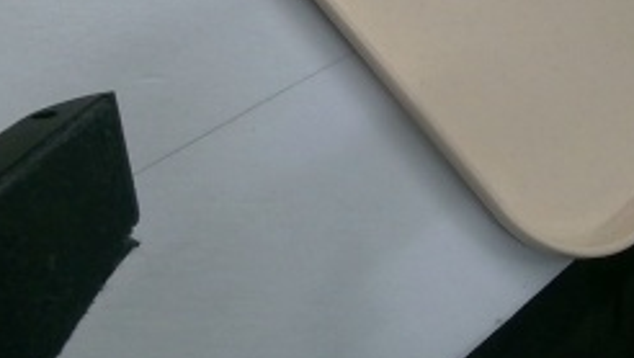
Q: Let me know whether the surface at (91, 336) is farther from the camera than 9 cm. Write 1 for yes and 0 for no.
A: 1
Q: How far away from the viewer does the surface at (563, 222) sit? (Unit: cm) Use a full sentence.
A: The camera sees the surface at (563, 222) at a depth of 18.7 cm.
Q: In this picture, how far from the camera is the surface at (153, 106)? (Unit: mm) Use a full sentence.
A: The surface at (153, 106) has a depth from the camera of 190 mm.
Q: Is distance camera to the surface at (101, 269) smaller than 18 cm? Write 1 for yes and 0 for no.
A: 1
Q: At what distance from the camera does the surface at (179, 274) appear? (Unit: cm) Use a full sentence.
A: The camera is separated from the surface at (179, 274) by 17.0 cm.
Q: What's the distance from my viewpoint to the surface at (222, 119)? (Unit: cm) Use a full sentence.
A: The surface at (222, 119) appears at a camera distance of 19.1 cm.
